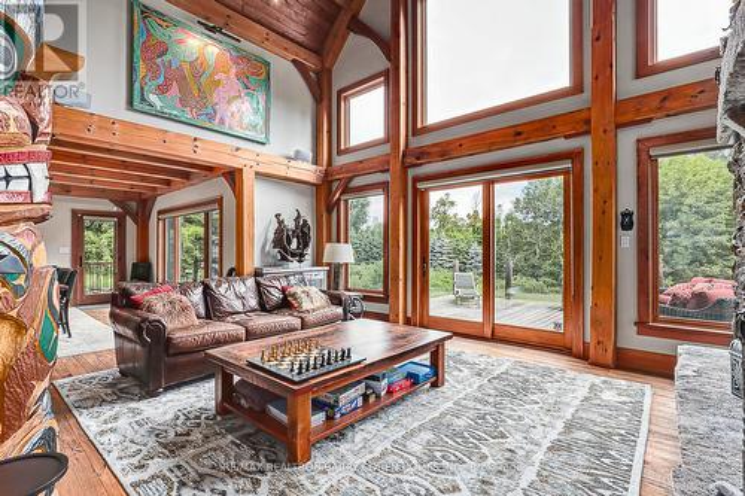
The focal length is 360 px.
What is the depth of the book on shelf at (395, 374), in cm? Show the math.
Endpoints: (386, 379), (406, 372)
Actual span ~ 15.4 cm
Apparent span = sqrt((406 - 386)**2 + (379 - 372)**2) = 21 px
Depth = focal length * actual span / apparent span = 360 * 15.4 / 21 = 264.0 cm
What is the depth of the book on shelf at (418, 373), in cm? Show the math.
Endpoints: (396, 368), (434, 377)
Actual span ~ 30.3 cm
Apparent span = sqrt((434 - 396)**2 + (377 - 368)**2) = 39 px
Depth = focal length * actual span / apparent span = 360 * 30.3 / 39 = 279.7 cm
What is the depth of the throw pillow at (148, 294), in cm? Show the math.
Endpoints: (131, 303), (171, 285)
Actual span ~ 38.5 cm
Apparent span = sqrt((171 - 131)**2 + (303 - 285)**2) = 44 px
Depth = focal length * actual span / apparent span = 360 * 38.5 / 44 = 315.0 cm
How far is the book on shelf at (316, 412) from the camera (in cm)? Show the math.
Endpoints: (266, 408), (325, 418)
Actual span ~ 35.1 cm
Apparent span = sqrt((325 - 266)**2 + (418 - 408)**2) = 60 px
Depth = focal length * actual span / apparent span = 360 * 35.1 / 60 = 210.6 cm
